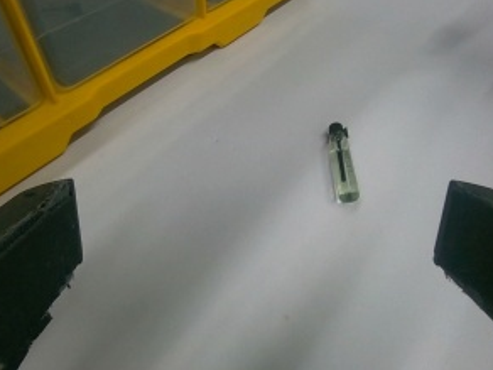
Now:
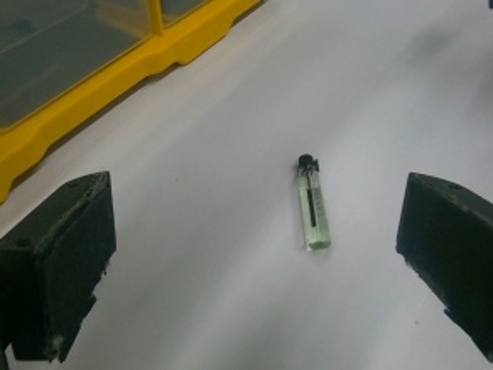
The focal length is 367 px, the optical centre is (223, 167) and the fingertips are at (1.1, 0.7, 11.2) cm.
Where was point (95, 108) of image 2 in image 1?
[144, 78]
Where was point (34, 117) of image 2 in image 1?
[94, 79]
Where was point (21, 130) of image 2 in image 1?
[82, 89]
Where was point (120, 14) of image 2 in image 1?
out of view
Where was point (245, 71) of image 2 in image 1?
[278, 55]
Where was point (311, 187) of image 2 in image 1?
[341, 149]
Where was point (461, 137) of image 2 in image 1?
[481, 119]
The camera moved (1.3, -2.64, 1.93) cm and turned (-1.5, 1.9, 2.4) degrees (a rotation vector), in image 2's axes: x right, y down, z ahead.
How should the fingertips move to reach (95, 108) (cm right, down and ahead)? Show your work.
Same point in image 1: (144, 78)
Lens distortion: small
Corrected for the turn = (144, 78) rotated by (1.5, -1.9, -2.4) degrees = (127, 71)
Disparity in y = 71 - 108 = -37 px
Pixels from centre = 71 - 167 = -96 px
Depth = (focal length * move down - pixels from centre * move ahead) / disparity = (367 * (-2.64) - (-96) * 1.93) / (-37) = (-968.88 - (-185.28)) / (-37) = -783.6 / (-37) = 21.2 cm
Right of the camera = (x - centre x) * depth / focal length = (95 - 223) * 21.2 / 367 = -7.4 cm
Down from the camera = (y - centre y) * depth / focal length = (108 - 167) * 21.2 / 367 = -3.4 cm
Offset = (right, down, depth) - fingertips = (-7.4, -3.4, 21.2) - (1.1, 0.7, 11.2) = (-8.5, -4.1, 10.0) cm
Would the fingertips close on that exact spot? no
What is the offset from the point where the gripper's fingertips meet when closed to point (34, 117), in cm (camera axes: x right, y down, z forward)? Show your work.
Same point in image 1: (94, 79)
Lens distortion: small
Corrected for the turn = (94, 79) rotated by (1.5, -1.9, -2.4) degrees = (75, 73)
Disparity in y = 73 - 117 = -44 px
Pixels from centre = 73 - 167 = -94 px
Depth = (focal length * move down - pixels from centre * move ahead) / disparity = (367 * (-2.64) - (-94) * 1.93) / (-44) = (-968.88 - (-181.42)) / (-44) = -787.46 / (-44) = 17.9 cm
Right of the camera = (x - centre x) * depth / focal length = (34 - 223) * 17.9 / 367 = -9.2 cm
Down from the camera = (y - centre y) * depth / focal length = (117 - 167) * 17.9 / 367 = -2.4 cm
Offset = (right, down, depth) - fingertips = (-9.2, -2.4, 17.9) - (1.1, 0.7, 11.2) = (-10.3, -3.1, 6.7) cm
Would the fingertips close on that exact spot? no
